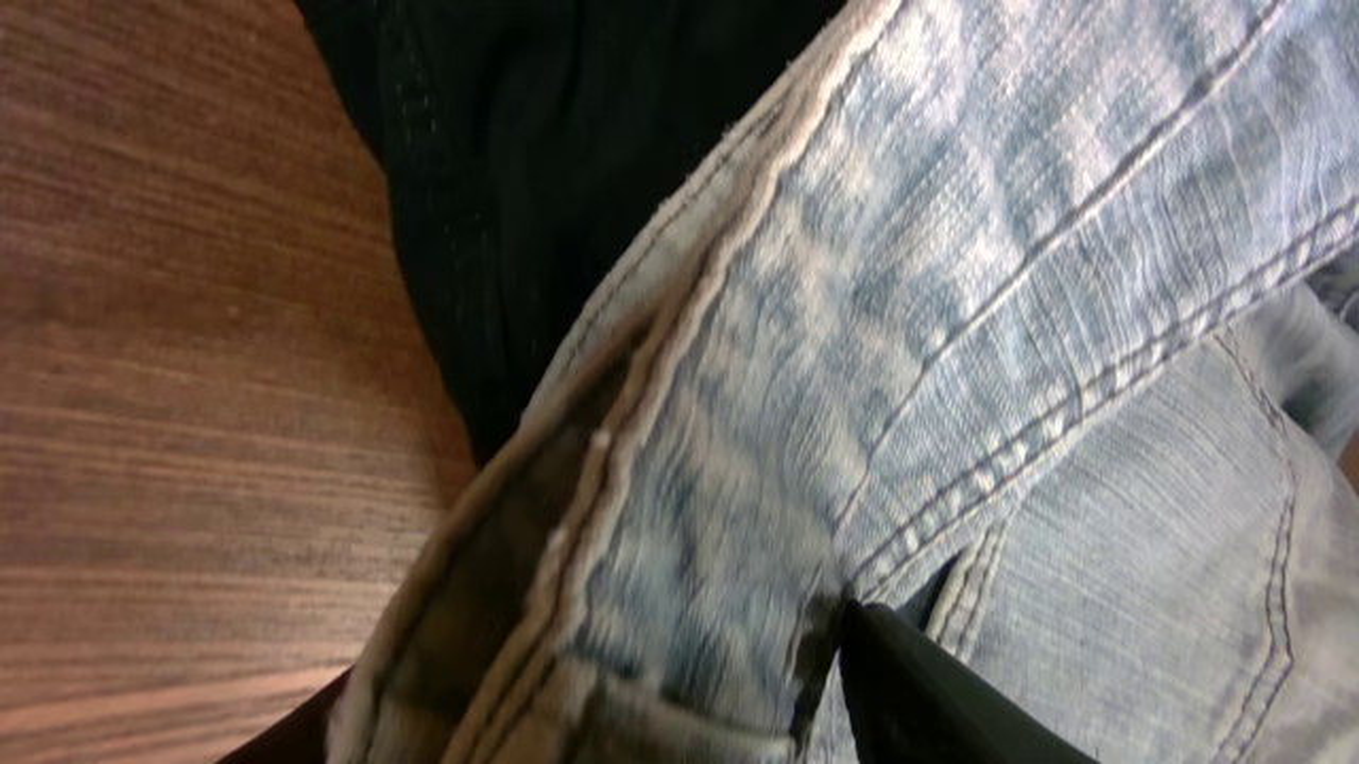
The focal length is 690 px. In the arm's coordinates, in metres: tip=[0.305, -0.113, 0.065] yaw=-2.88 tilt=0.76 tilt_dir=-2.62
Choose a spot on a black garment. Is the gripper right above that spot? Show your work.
Black garment: at (540, 109)
Where the gripper would land: (439, 476)
Offset right in the image ≈ 0.018 m
Offset up in the image ≈ 0.075 m
Image right, in the arm's axes = (cos(yaw), sin(yaw)) = (cos(-2.88), sin(-2.88)) = (-0.966, -0.259)
Image up, in the arm's axes = (-sin(yaw), cos(yaw)) = (0.259, -0.966)
Move = offset right * image right + offset up * image up = 0.018 * (-0.966, -0.259) + 0.075 * (0.259, -0.966) = (0.002, -0.077) m
New position = tip + move = (0.305, -0.113) + (0.002, -0.077) = (0.307, -0.190) m
Length of the move = sqrt(0.002^2 + (-0.077)^2) = 0.077 m
Lined up (within 0.02 m)? 0.077 >= 0.02, so no
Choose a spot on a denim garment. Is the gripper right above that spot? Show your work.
Denim garment: at (945, 363)
Where the gripper would land: (439, 476)
Offset right in the image ≈ 0.076 m
Offset up in the image ≈ 0.026 m
Image right, in the arm's axes = (cos(yaw), sin(yaw)) = (cos(-2.88), sin(-2.88)) = (-0.966, -0.259)
Image up, in the arm's axes = (-sin(yaw), cos(yaw)) = (0.259, -0.966)
Move = offset right * image right + offset up * image up = 0.076 * (-0.966, -0.259) + 0.026 * (0.259, -0.966) = (-0.067, -0.045) m
New position = tip + move = (0.305, -0.113) + (-0.067, -0.045) = (0.238, -0.158) m
Length of the move = sqrt((-0.067)^2 + (-0.045)^2) = 0.081 m
Lined up (within 0.02 m)? 0.081 >= 0.02, so no
